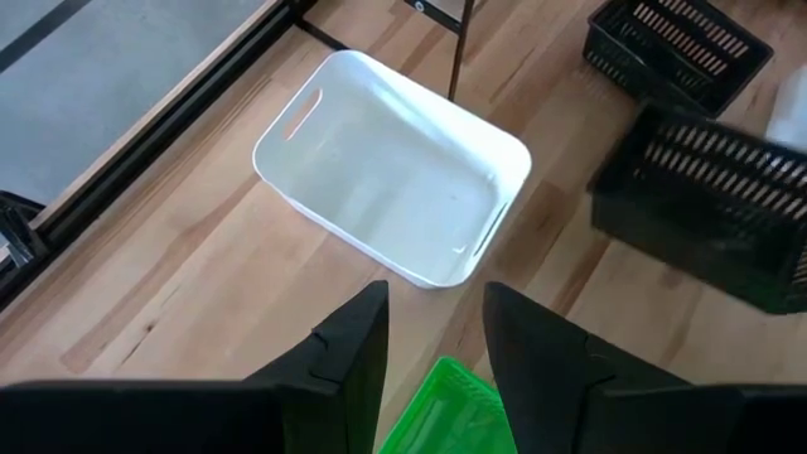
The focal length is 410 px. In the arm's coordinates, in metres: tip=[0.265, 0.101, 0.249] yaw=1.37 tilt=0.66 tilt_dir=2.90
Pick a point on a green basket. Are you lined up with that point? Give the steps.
Green basket: pixel (452, 421)
Spot straight below the gripper: (408, 344)
Offset right in the picture ≈ 0.037 m
Offset up in the picture ≈ -0.064 m
Picture right, in the arm's axes = (cos(yaw), sin(yaw)) = (cos(1.37), sin(1.37)) = (0.199, 0.980)
Picture up, in the arm's axes = (-sin(yaw), cos(yaw)) = (-0.980, 0.199)
Move = offset right · picture right + offset up · picture up = 0.037 · (0.199, 0.980) + (-0.064) · (-0.980, 0.199) = (0.070, 0.024) m
Target = tip + move = (0.265, 0.101) + (0.070, 0.024) = (0.335, 0.125) m
Distance to move = √(0.070² + 0.024²) = 0.074 m
Lined up (within 0.02 m)? 0.074 ≥ 0.02, so no
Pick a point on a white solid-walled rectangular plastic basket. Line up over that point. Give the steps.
White solid-walled rectangular plastic basket: pixel (401, 172)
Spot straight below the gripper: (408, 344)
Offset right in the picture ≈ -0.007 m
Offset up in the picture ≈ 0.165 m
Picture right, in the arm's axes = (cos(yaw), sin(yaw)) = (cos(1.37), sin(1.37)) = (0.199, 0.980)
Picture up, in the arm's axes = (-sin(yaw), cos(yaw)) = (-0.980, 0.199)
Move = offset right · picture right + offset up · picture up = -0.007 · (0.199, 0.980) + 0.165 · (-0.980, 0.199) = (-0.163, 0.026) m
Target = tip + move = (0.265, 0.101) + (-0.163, 0.026) = (0.102, 0.127) m
Distance to move = √((-0.163)² + 0.026²) = 0.165 m
Already lined up (within 0.02 m)? 0.165 ≥ 0.02, so no
